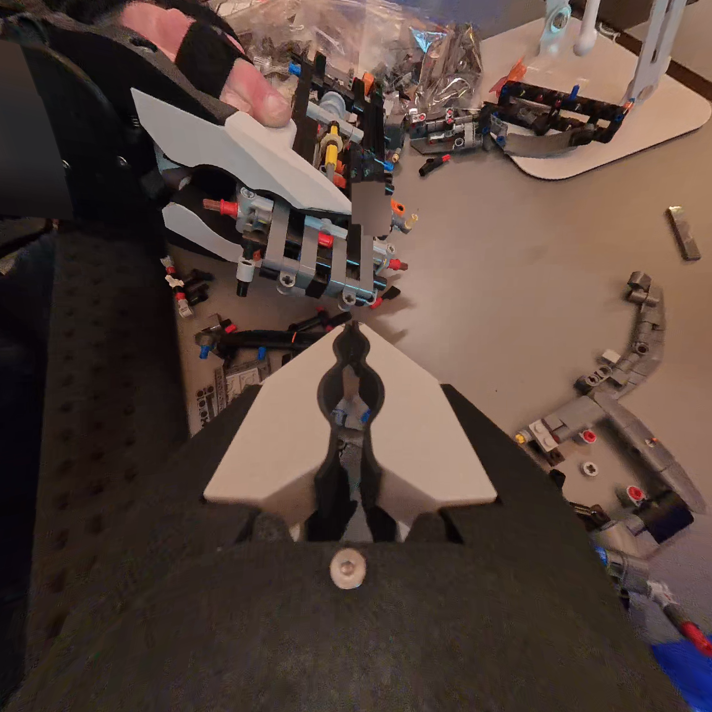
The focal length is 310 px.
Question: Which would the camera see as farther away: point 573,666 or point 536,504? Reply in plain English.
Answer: I'd go with point 536,504.

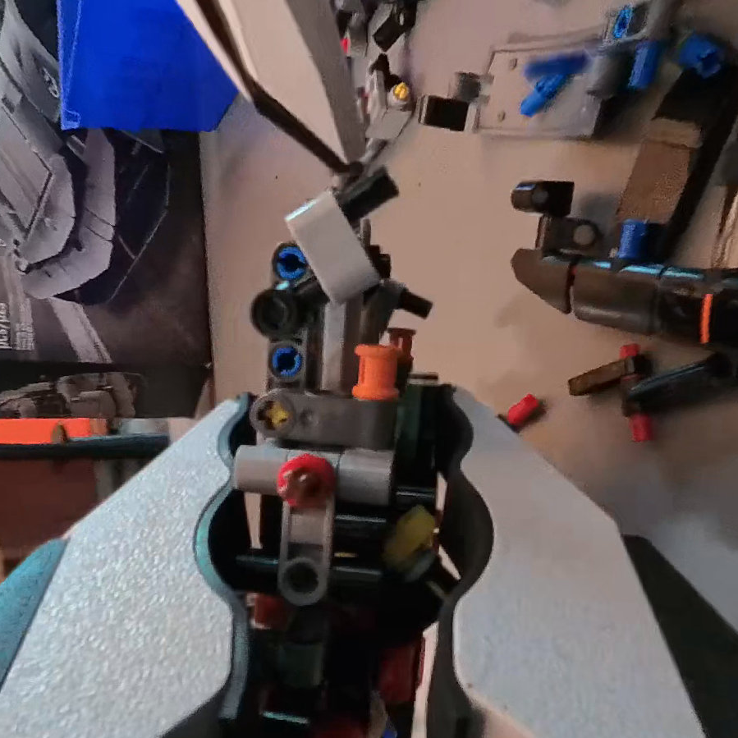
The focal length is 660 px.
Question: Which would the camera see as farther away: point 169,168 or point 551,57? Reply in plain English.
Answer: I'd go with point 169,168.

